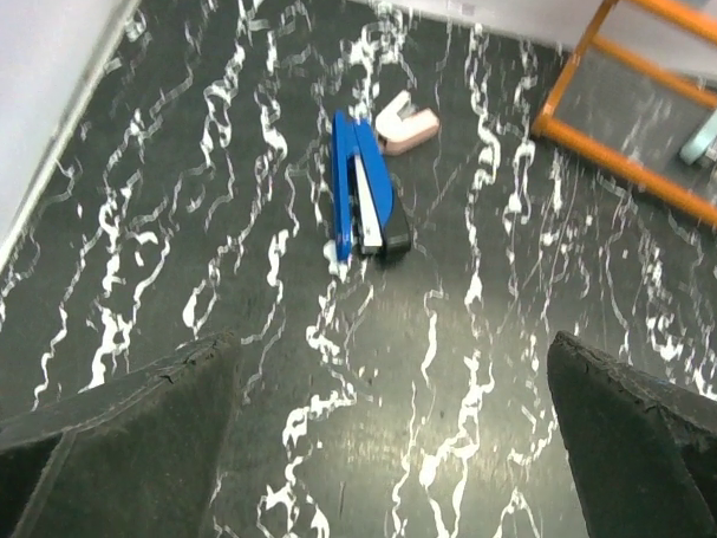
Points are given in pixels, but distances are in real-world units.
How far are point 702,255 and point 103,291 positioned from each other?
1.850 feet

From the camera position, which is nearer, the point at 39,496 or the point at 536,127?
the point at 39,496

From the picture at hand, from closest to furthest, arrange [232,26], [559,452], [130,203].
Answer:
[559,452] < [130,203] < [232,26]

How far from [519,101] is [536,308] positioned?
25.3cm

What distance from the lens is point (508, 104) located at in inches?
22.13

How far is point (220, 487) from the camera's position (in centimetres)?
36.5

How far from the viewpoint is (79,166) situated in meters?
0.470

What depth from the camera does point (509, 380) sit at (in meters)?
0.419

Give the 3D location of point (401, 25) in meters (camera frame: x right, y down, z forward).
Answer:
(0.051, -0.285, 0.599)

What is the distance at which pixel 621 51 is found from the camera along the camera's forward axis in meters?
0.602

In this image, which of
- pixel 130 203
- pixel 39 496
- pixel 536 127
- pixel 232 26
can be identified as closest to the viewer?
pixel 39 496

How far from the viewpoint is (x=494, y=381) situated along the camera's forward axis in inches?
16.47

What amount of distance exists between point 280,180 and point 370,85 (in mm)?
156

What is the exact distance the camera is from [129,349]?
403 millimetres

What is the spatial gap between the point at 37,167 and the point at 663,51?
2.275 ft

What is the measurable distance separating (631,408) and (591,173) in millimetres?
500

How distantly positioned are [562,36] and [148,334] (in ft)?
1.882

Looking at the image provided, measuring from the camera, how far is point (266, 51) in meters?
0.556

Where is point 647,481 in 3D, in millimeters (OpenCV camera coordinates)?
(51, 38, 85)

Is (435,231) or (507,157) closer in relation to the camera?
(435,231)

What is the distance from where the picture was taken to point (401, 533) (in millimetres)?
361

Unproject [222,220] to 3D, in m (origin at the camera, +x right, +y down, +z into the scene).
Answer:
(-0.118, -0.042, 0.460)

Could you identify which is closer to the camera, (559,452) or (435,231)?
(559,452)
